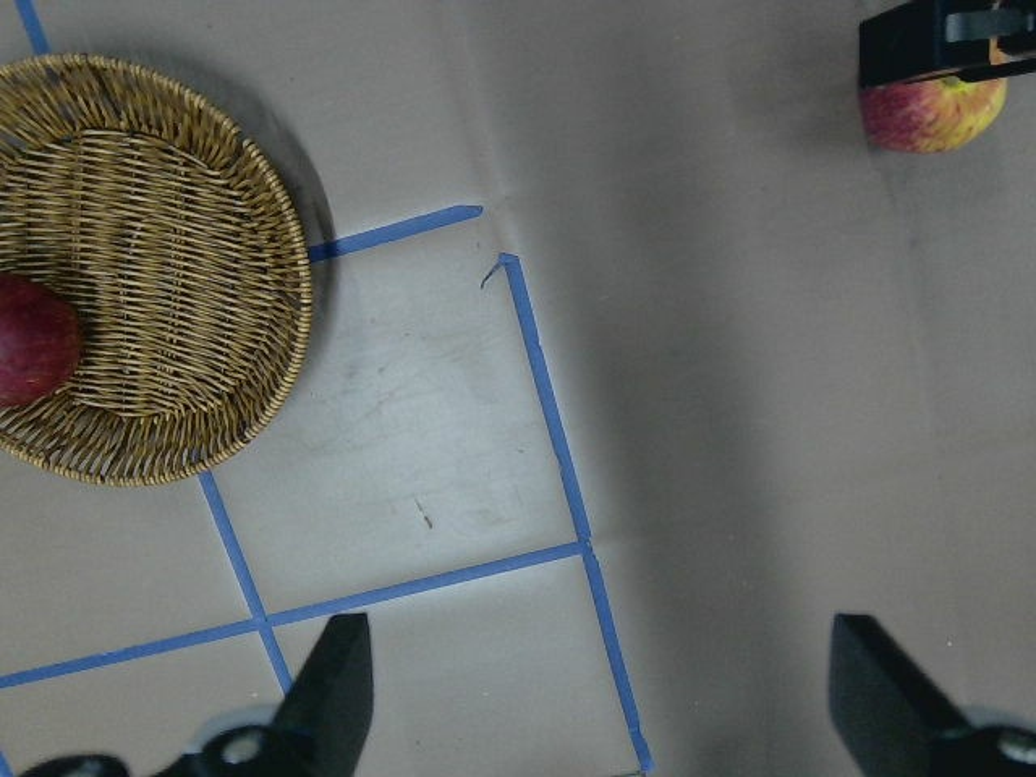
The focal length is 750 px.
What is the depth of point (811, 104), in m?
0.450
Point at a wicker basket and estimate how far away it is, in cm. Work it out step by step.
Location: (141, 209)
Endpoints: (156, 73), (156, 483)
Span in the image = 483 - 73 = 410 px
True span ≈ 24.3 cm
Depth = focal length * true span / span in the image = 750 * 24.3 / 410 = 44.5 cm
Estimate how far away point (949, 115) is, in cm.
38.5
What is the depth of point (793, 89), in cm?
44.8
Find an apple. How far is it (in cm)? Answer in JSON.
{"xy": [923, 117], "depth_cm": 38.6}
